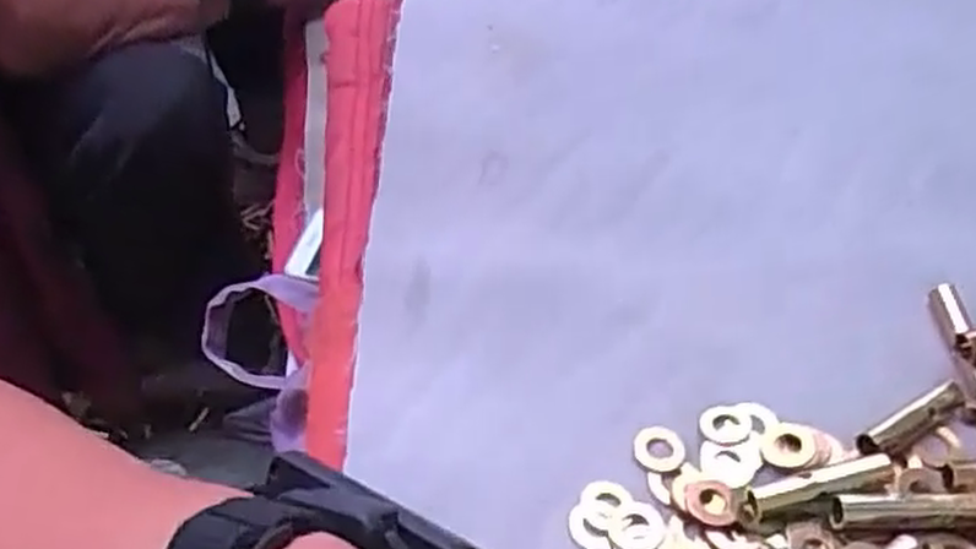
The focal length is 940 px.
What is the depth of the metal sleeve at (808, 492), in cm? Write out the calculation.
Edge pixels: (743, 508), (892, 462)
True size ≈ 4.6 cm
Apparent size = √((892 - 743)² + (508 - 462)²) = 156 px
Depth = focal length · true size / apparent size = 940 · 4.6 / 156 = 27.7 cm
